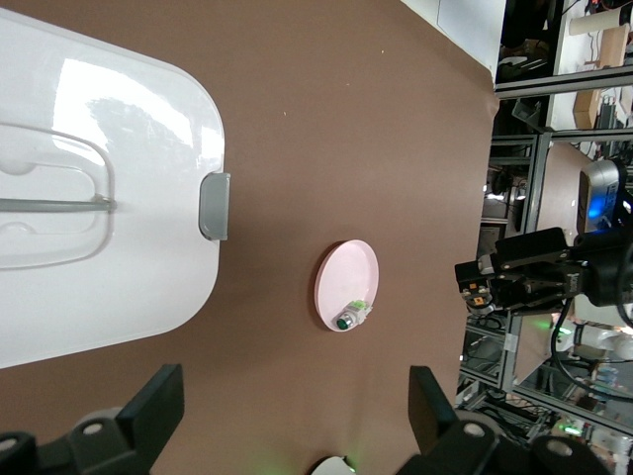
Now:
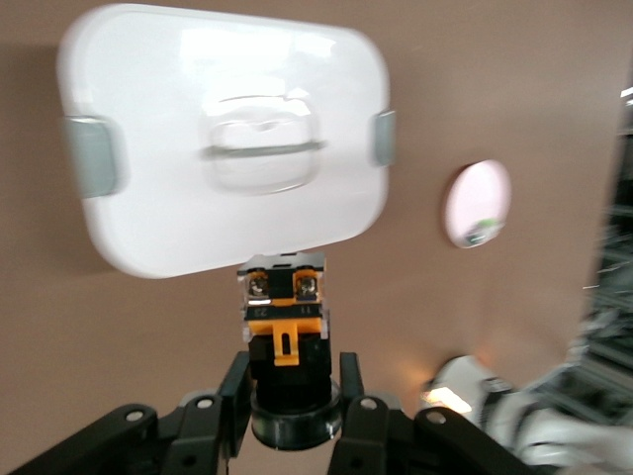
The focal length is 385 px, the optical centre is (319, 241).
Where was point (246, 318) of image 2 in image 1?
moved
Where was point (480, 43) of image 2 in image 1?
[351, 121]
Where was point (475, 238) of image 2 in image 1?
[346, 322]
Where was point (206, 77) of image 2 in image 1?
out of view
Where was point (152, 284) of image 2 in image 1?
out of view
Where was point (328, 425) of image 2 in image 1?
moved
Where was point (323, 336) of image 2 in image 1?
moved
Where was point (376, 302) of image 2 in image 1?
[225, 401]
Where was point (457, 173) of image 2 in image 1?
[327, 250]
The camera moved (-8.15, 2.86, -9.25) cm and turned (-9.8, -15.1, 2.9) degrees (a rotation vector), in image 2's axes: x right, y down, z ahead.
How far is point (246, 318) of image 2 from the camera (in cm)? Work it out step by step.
In image 1: it moved, so can't triangulate
Depth by eye ≈ 12.6 cm
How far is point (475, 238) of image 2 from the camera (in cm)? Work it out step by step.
In image 1: (346, 322)
Lens distortion: small
With the camera's turn undone = (346, 322) rotated by (9.8, 15.1, -2.9) degrees = (453, 253)
Shift in x = 453 - 475 = -22 px
Pixels from centre = 453 - 319 = 134 px
Depth = (focal length · move right - pixels from centre · move ahead) / shift = (385 · (-8.15) - 134 · (-9.25)) / (-22) = (-3137.75 - (-1239.5)) / (-22) = -1898.25 / (-22) = 86.3 cm
